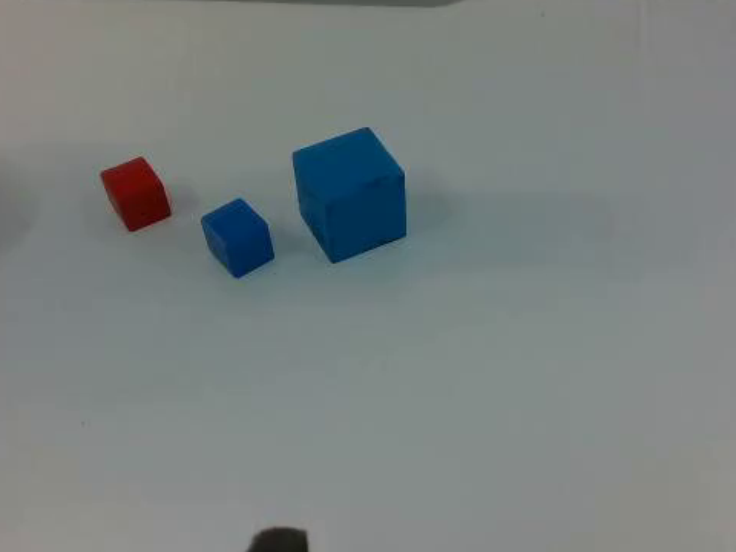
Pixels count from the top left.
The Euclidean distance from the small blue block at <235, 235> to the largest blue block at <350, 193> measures 2.7 inches.
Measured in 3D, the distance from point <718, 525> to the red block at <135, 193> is 14.3 inches.
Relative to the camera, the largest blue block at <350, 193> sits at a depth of 20.3 inches.
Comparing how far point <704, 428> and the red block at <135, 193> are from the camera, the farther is the red block at <135, 193>.
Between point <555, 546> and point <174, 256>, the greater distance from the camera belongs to point <174, 256>.
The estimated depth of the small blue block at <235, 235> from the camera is 20.8 inches.
